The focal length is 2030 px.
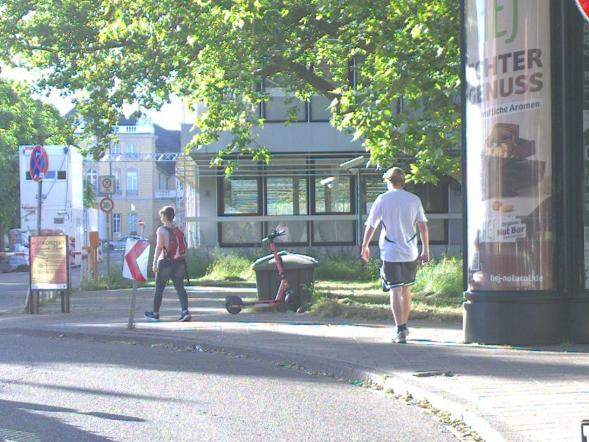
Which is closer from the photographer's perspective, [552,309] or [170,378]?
[170,378]

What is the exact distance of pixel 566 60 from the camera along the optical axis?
69.8 ft

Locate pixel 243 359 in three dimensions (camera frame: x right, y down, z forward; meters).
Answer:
(-0.54, 1.45, 21.38)

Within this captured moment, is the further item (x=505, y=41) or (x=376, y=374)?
(x=505, y=41)

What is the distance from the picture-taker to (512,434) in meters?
13.3

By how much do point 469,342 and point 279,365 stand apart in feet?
7.93

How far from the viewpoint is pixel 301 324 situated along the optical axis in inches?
991

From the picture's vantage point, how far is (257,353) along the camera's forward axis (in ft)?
71.8

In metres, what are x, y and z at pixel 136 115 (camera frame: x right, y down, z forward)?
(-3.88, -2.57, 50.10)

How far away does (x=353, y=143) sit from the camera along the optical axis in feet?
198

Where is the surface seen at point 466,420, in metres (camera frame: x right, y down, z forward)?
(1.27, 1.46, 14.98)

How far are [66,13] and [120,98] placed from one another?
11.3 ft

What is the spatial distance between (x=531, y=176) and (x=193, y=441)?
27.1 ft

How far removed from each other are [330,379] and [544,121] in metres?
4.14

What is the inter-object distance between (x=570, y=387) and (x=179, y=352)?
23.5 ft

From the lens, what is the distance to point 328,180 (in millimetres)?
61002

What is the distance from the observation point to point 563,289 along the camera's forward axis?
2128 cm

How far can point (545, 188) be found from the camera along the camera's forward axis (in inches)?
832

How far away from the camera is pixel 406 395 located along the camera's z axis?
1716 centimetres

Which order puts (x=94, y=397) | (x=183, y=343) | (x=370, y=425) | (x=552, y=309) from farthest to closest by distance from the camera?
(x=183, y=343), (x=552, y=309), (x=94, y=397), (x=370, y=425)

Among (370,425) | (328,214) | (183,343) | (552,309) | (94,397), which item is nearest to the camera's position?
(370,425)

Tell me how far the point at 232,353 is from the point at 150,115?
25583 mm

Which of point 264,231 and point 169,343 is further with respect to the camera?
point 264,231
